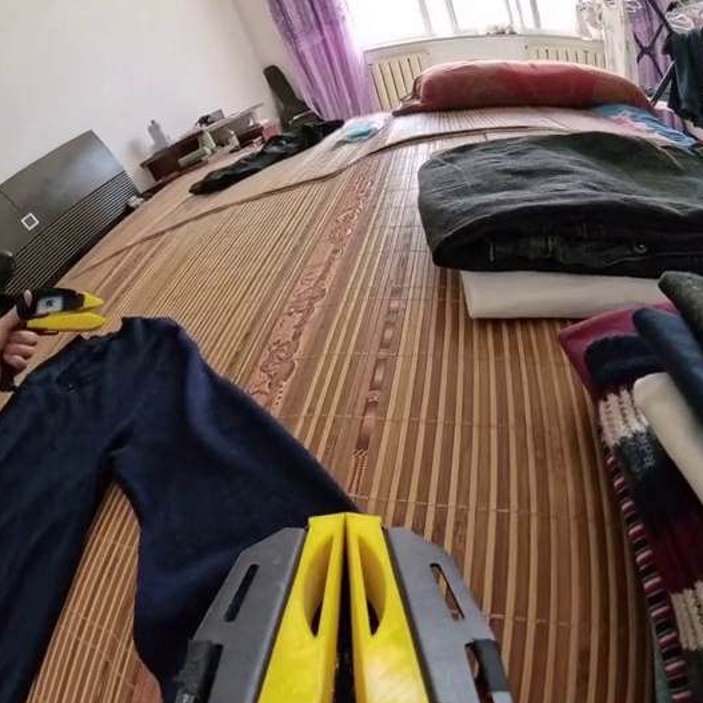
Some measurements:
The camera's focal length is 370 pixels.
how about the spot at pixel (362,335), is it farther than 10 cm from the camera yes
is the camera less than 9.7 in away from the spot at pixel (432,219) no
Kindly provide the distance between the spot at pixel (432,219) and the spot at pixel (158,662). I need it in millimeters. approx. 428 mm
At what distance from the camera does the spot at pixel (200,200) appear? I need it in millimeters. approx. 1236 mm
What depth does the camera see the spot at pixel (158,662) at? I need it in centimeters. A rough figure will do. approx. 16 cm
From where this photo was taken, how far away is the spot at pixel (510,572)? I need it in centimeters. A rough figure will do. approx. 17 cm
